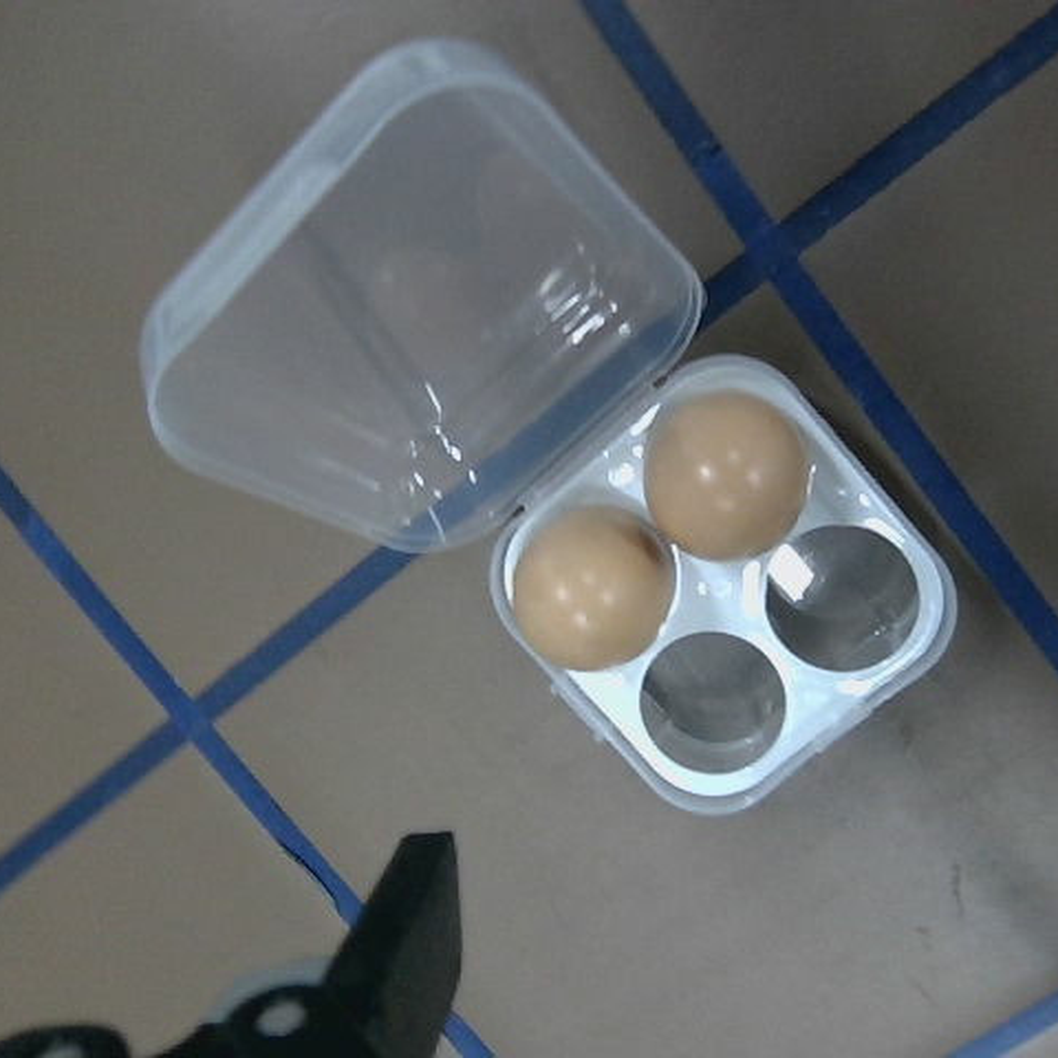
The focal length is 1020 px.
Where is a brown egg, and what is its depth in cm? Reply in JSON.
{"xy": [596, 574], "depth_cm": 24.9}
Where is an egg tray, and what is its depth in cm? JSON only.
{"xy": [781, 644], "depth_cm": 27.7}
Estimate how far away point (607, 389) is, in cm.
29.3
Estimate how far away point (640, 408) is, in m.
0.26
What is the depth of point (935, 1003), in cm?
32.4
